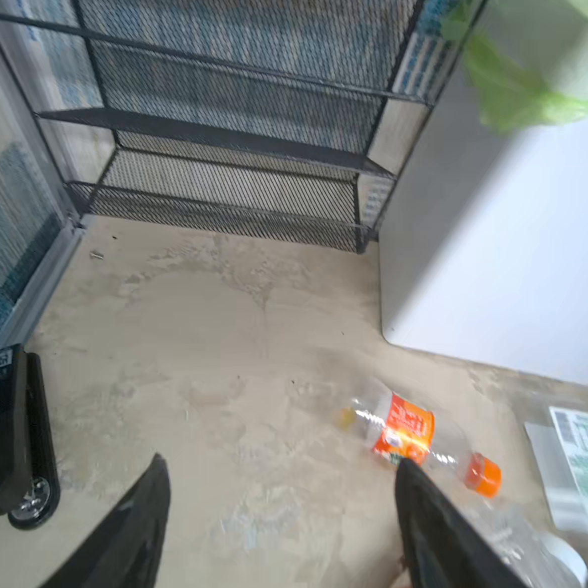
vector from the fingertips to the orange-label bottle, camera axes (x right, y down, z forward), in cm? (11.0, 7.9, 20.0)
